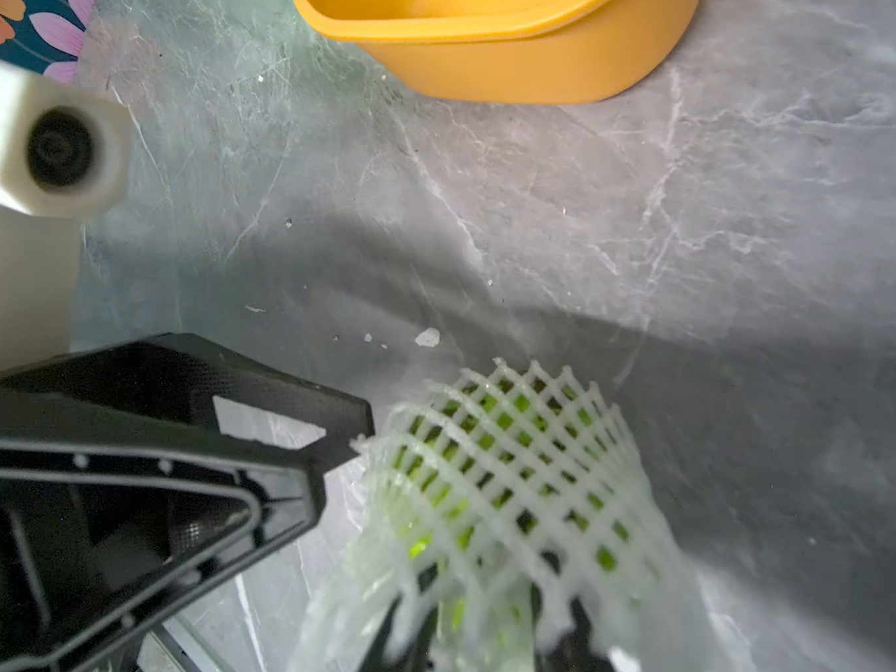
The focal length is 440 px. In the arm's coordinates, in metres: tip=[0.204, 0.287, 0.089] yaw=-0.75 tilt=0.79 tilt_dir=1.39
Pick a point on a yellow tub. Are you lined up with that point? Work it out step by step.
Yellow tub: pixel (488, 20)
Where the gripper would land if lowered straight down: (577, 507)
Error right in the picture ~ -0.003 m
Error up in the picture ~ 0.139 m
Picture right, in the arm's axes = (cos(yaw), sin(yaw)) = (cos(-0.75), sin(-0.75)) = (0.732, -0.682)
Picture up, in the arm's axes = (-sin(yaw), cos(yaw)) = (0.682, 0.732)
Move = error right * picture right + error up * picture up = -0.003 * (0.732, -0.682) + 0.139 * (0.682, 0.732) = (0.093, 0.104) m
Target = tip + move = (0.204, 0.287) + (0.093, 0.104) = (0.297, 0.391) m
Length of the move = sqrt(0.093**2 + 0.104**2) = 0.140 m
Lined up (within 0.02 m)? 0.140 >= 0.02, so no
